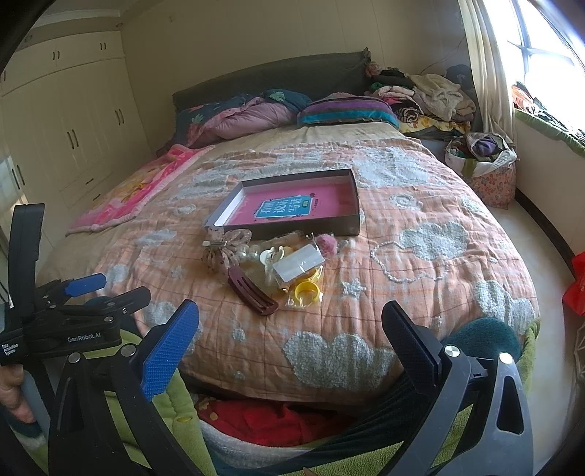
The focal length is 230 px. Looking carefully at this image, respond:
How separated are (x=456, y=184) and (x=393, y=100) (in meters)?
1.33

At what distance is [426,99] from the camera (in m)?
1.26

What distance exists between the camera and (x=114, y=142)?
1.90 m

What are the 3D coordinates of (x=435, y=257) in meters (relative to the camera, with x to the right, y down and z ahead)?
(0.239, 0.028, 0.315)

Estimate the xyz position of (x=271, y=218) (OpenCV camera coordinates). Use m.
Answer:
(-0.040, -0.046, 0.477)

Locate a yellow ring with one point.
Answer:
[307, 292]

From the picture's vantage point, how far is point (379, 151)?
724 millimetres

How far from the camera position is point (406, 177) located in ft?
1.75

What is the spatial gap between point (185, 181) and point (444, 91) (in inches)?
75.07

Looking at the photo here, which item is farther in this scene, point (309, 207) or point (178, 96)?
point (178, 96)

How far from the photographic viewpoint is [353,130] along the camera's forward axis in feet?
3.50

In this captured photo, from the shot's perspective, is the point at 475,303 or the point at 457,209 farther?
the point at 457,209

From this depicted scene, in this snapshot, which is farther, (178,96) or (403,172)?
(178,96)

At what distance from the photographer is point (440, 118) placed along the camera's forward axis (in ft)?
4.20

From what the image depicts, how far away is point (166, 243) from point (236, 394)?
367 mm

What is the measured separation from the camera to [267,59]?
70.77 inches

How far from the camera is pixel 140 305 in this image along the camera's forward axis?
159 millimetres

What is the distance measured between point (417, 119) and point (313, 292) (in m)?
1.72
